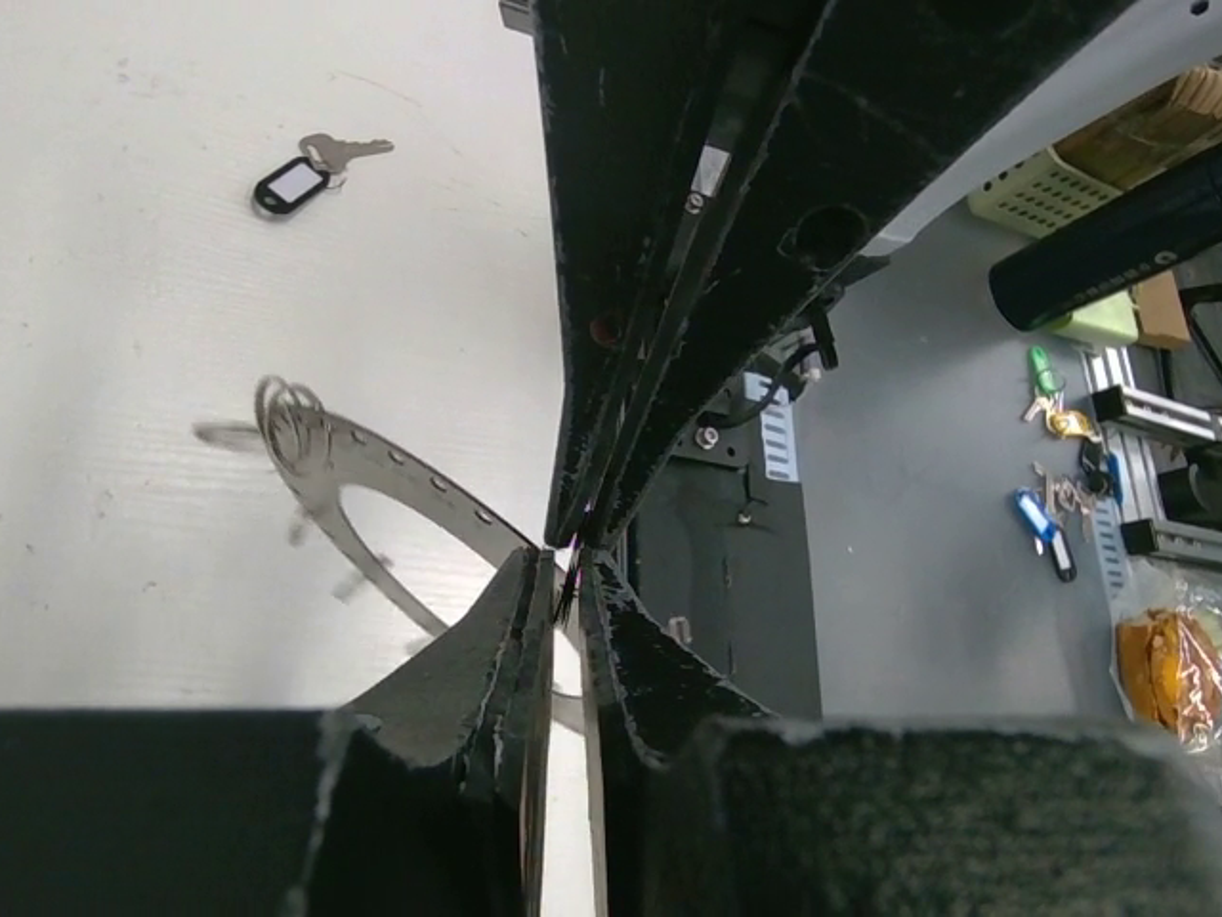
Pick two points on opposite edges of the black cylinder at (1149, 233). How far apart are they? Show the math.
Physical size ≈ 6.9 cm
Opposite edges: (1130, 190), (1166, 270)
Size in the image = √((1166 − 1130)² + (270 − 190)²) = 88 px
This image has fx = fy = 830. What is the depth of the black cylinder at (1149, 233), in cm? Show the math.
Distance from the camera = focal length × physical size ÷ size in the image = 830 × 6.9 ÷ 88 = 65.1 cm
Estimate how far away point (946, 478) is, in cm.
62.7
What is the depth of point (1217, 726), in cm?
63.6
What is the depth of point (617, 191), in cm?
10.2
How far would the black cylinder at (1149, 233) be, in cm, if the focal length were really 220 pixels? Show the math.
Distance from the camera = focal length × physical size ÷ size in the image = 220 × 6.9 ÷ 88 = 17.2 cm
